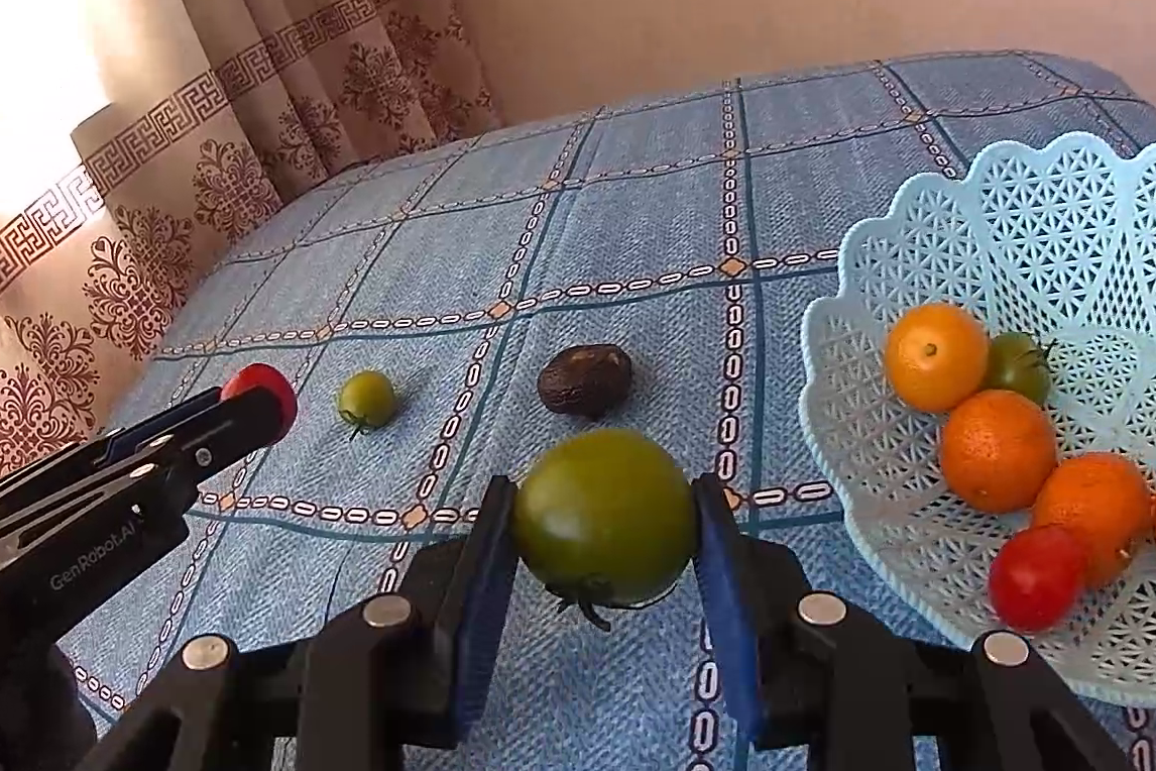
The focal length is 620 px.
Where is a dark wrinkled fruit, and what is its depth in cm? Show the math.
Pixel: (585, 380)
Edges: (538, 381), (630, 381)
Apparent span = 630 - 538 = 92 px
True span ≈ 3.7 cm
Depth = focal length × true span / apparent span = 620 × 3.7 / 92 = 24.9 cm
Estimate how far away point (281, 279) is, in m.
0.453
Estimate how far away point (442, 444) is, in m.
0.274
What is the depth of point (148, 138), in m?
0.552
